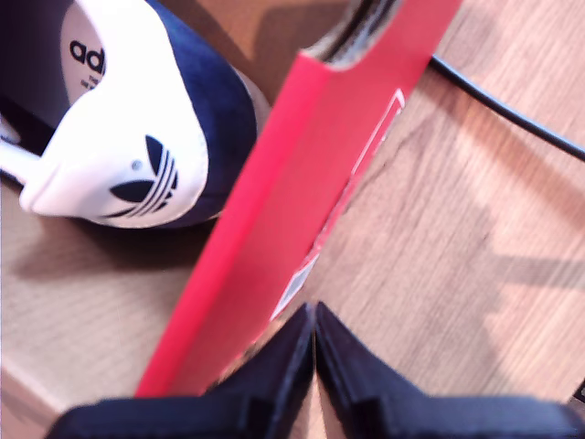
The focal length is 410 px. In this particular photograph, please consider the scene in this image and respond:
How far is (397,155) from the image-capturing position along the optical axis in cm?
17.1

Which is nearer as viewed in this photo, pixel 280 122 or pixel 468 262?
pixel 280 122

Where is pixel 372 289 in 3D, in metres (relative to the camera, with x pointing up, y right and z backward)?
(-0.027, 0.030, -0.180)

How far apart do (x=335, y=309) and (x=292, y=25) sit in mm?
125

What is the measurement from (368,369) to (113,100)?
0.270 feet

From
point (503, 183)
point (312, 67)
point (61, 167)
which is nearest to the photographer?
point (312, 67)

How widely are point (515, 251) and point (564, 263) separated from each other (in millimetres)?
17

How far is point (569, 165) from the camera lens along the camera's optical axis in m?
0.153

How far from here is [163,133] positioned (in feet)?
0.334

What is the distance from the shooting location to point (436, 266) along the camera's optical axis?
17.1cm

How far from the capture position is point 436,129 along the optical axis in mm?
165

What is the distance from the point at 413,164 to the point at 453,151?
16 mm

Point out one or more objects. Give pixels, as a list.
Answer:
- red shoebox wall (302, 183)

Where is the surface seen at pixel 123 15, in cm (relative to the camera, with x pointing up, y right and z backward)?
(4.9, -4.1, -9.6)

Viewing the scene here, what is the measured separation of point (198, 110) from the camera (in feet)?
0.356

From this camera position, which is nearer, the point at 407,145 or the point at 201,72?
the point at 201,72

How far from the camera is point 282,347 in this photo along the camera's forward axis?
0.327ft

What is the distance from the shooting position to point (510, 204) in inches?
6.31
